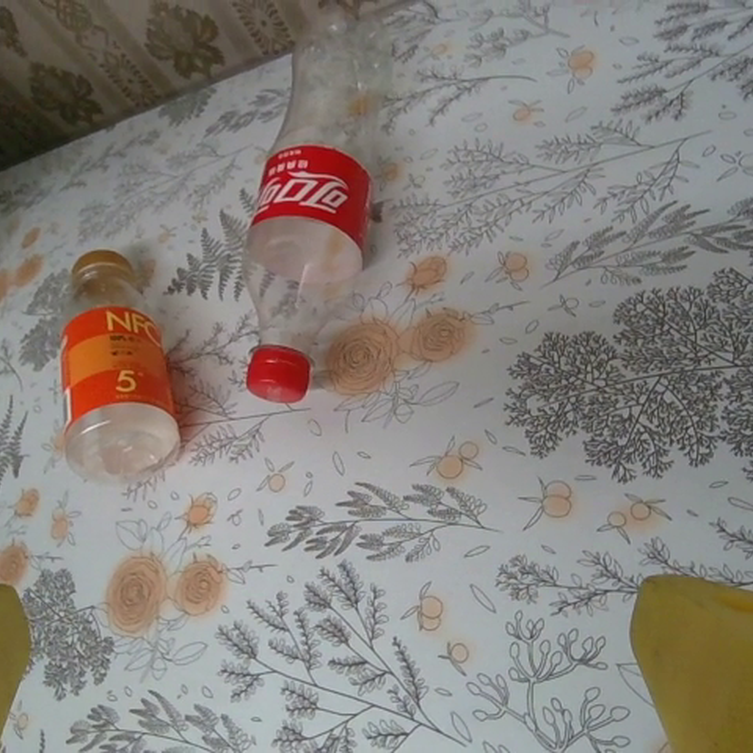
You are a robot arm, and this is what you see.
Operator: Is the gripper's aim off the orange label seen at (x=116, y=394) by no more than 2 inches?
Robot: no
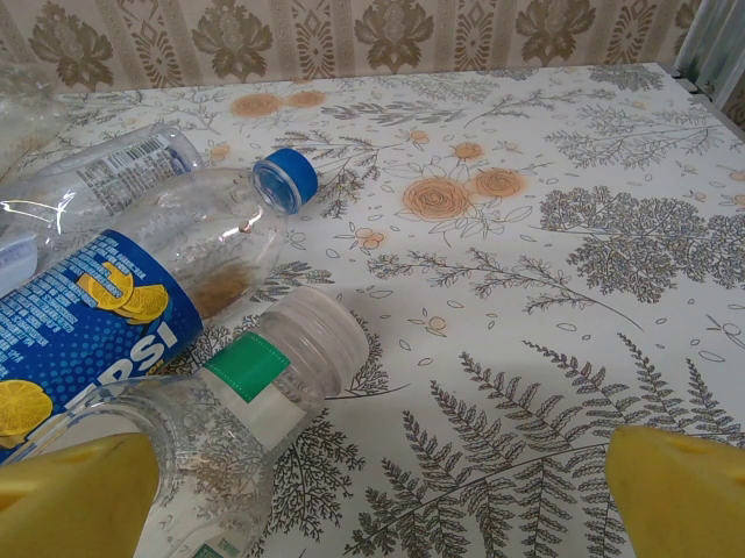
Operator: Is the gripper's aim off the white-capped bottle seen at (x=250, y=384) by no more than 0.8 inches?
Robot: no
